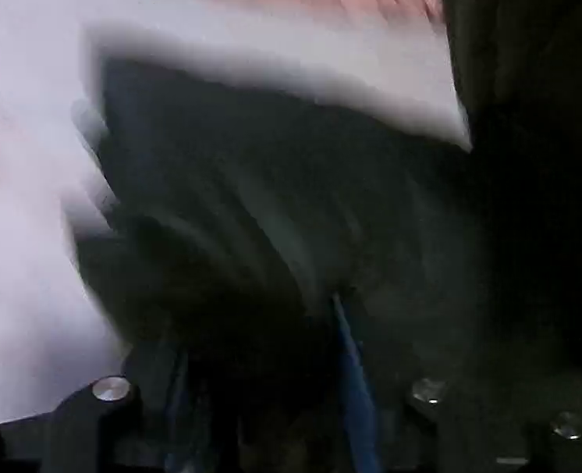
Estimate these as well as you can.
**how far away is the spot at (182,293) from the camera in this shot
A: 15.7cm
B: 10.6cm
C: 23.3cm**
B

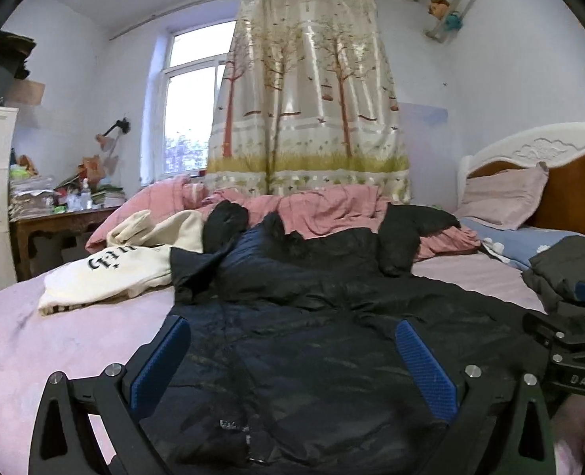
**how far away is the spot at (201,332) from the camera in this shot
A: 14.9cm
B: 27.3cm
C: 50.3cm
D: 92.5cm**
B

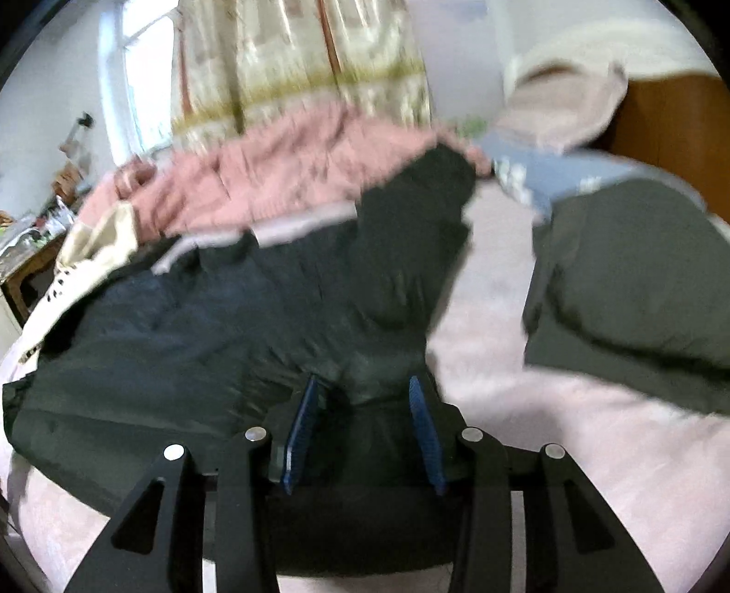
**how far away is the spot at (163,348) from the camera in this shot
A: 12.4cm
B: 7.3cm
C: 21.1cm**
C

